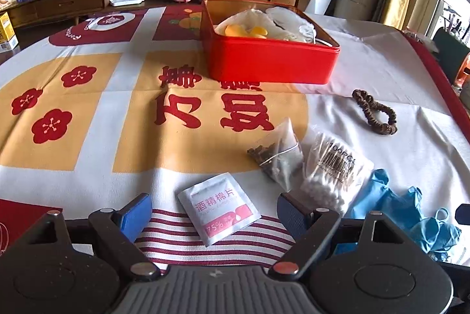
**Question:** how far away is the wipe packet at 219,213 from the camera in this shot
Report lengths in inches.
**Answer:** 7.0

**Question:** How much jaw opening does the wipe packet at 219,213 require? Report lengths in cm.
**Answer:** 4.9

